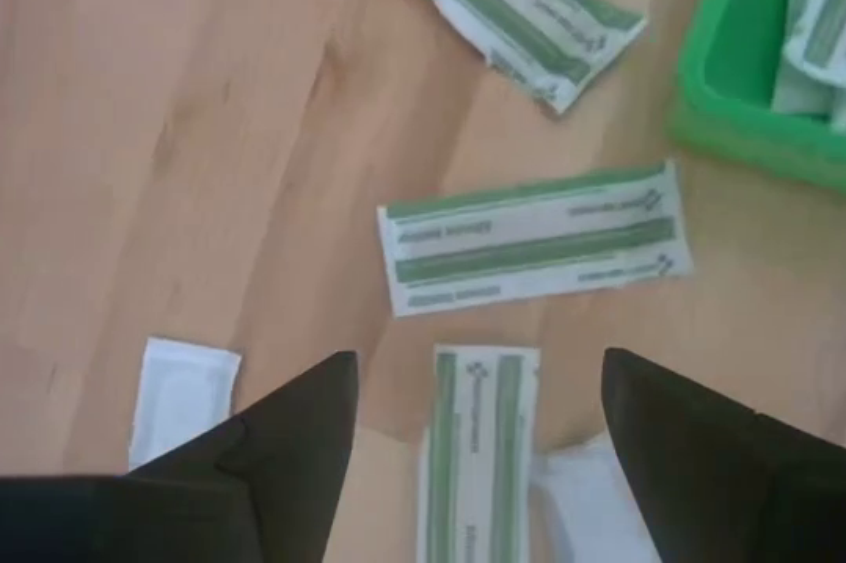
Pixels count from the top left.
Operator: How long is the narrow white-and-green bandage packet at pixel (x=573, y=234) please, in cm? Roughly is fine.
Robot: 9 cm.
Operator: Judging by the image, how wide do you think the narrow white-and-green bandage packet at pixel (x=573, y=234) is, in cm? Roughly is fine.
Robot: 3 cm.
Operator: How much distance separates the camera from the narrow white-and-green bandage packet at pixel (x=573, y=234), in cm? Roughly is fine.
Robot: 15 cm.
